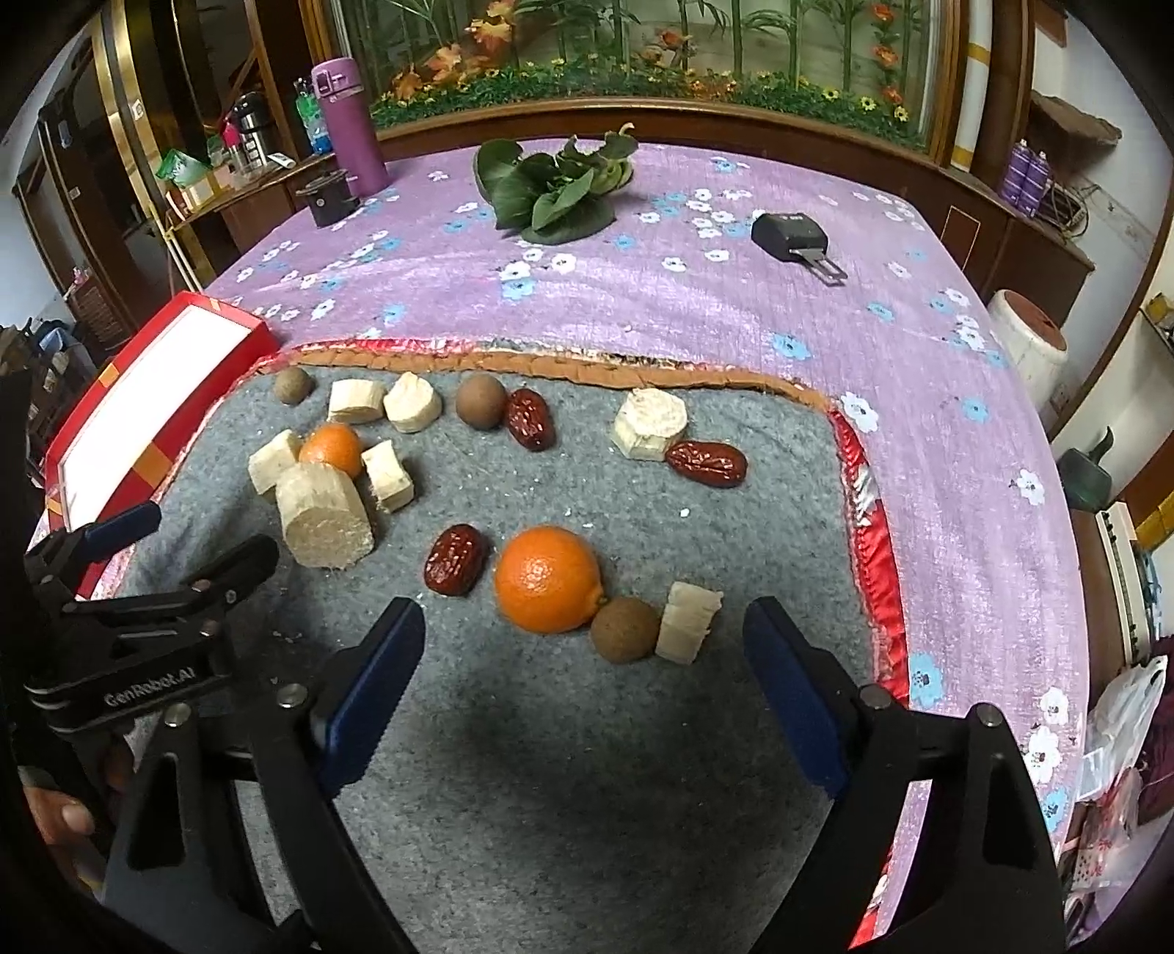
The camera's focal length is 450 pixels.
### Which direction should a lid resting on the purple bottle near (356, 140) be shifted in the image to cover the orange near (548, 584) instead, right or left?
right

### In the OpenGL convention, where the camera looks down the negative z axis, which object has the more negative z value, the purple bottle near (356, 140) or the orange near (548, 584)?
the purple bottle

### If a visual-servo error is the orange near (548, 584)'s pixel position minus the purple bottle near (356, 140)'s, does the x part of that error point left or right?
right

